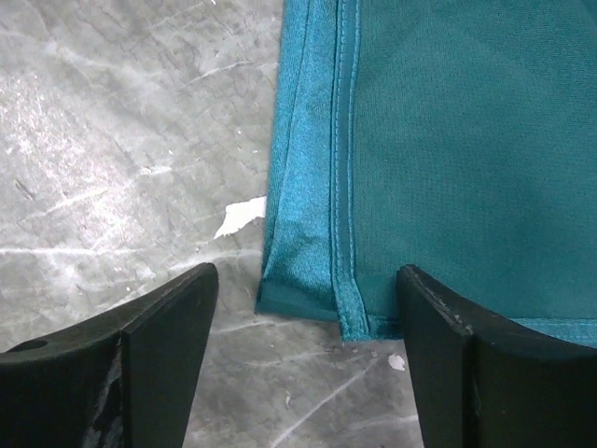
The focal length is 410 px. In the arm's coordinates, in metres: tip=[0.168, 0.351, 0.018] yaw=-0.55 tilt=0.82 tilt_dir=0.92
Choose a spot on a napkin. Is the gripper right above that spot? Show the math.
Napkin: at (527, 140)
Going straight down, the gripper lands at: (307, 272)
Gap right in the image ≈ 0.089 m
Gap up in the image ≈ 0.051 m
Image right, in the arm's axes = (cos(yaw), sin(yaw)) = (cos(-0.55), sin(-0.55)) = (0.853, -0.523)
Image up, in the arm's axes = (-sin(yaw), cos(yaw)) = (0.523, 0.853)
Move = gap right × image right + gap up × image up = 0.089 × (0.853, -0.523) + 0.051 × (0.523, 0.853) = (0.103, -0.003) m
Target = tip + move = (0.168, 0.351) + (0.103, -0.003) = (0.271, 0.348) m
Length of the move = √(0.103² + (-0.003)²) = 0.103 m
Lined up (within 0.02 m)? 0.103 ≥ 0.02, so no
